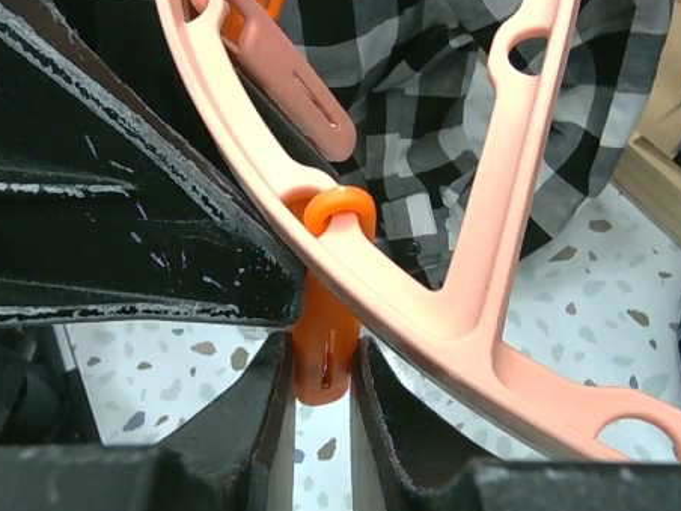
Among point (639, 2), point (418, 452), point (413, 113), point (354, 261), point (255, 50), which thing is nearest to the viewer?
point (418, 452)

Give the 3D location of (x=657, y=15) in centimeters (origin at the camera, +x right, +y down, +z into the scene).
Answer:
(19.7, -14.9, 37.5)

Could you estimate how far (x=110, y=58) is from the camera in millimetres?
151

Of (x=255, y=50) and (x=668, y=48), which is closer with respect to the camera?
(x=255, y=50)

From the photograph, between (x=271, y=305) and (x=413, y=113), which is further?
(x=413, y=113)

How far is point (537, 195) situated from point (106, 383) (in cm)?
38.7

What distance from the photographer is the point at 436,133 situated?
0.560 metres

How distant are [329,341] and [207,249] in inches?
1.52

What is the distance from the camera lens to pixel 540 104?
0.100 metres

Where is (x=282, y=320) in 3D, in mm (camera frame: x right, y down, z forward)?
(-11, 12, 107)

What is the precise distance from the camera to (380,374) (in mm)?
112

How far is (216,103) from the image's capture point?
0.114 metres

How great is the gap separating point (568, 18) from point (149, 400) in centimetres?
45.9

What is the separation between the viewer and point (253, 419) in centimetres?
8.9

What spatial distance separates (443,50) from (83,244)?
0.422 m

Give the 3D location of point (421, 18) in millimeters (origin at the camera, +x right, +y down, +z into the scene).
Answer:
(64, -189, 481)

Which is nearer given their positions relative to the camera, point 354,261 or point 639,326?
point 354,261

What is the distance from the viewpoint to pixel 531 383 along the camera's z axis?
0.291 feet

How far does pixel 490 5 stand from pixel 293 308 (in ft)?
1.114

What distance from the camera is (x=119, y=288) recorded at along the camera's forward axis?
10.3cm

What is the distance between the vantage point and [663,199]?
49.9 cm

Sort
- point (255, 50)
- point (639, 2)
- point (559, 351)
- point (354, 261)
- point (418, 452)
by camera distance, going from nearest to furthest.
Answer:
point (418, 452) < point (354, 261) < point (255, 50) < point (639, 2) < point (559, 351)

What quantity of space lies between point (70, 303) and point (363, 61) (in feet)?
1.301
